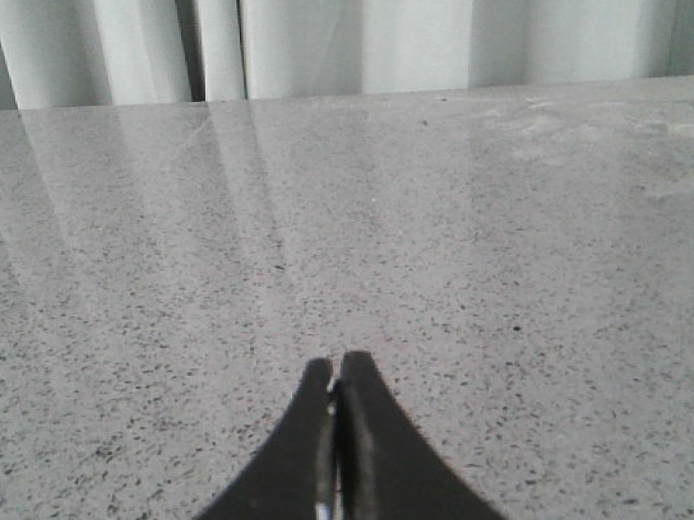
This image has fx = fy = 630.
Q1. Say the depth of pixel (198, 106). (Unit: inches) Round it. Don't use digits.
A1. twenty-five inches

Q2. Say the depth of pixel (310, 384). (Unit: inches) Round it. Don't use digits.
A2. four inches

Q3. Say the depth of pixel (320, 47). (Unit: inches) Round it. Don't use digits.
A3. twenty-five inches

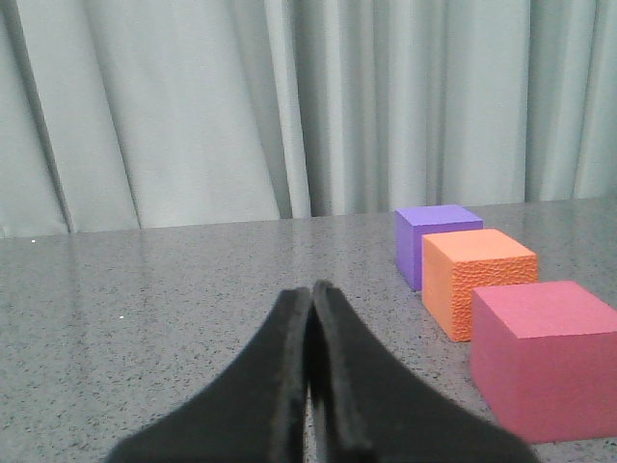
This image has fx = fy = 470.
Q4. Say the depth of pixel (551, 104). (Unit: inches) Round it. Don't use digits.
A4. twenty-six inches

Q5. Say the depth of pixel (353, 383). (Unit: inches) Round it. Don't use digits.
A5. three inches

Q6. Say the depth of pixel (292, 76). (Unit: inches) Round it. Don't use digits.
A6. twenty-four inches

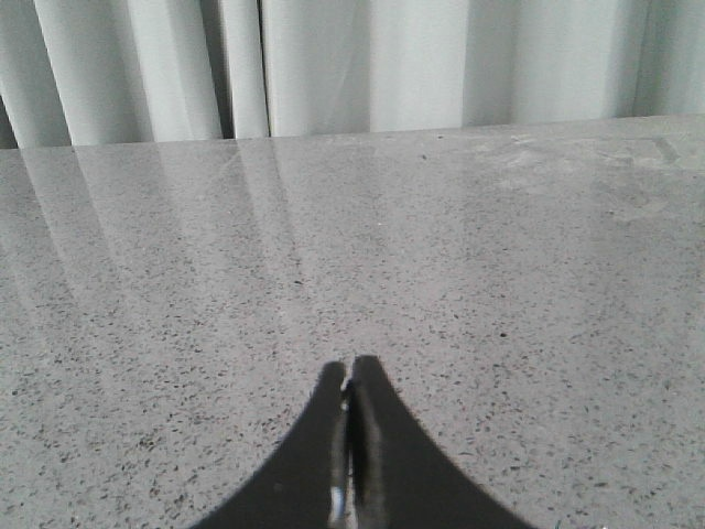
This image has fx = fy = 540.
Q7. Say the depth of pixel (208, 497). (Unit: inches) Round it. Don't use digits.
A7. eight inches

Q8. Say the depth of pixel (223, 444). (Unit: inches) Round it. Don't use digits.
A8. nine inches

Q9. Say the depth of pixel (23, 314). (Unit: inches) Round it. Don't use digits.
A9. thirteen inches

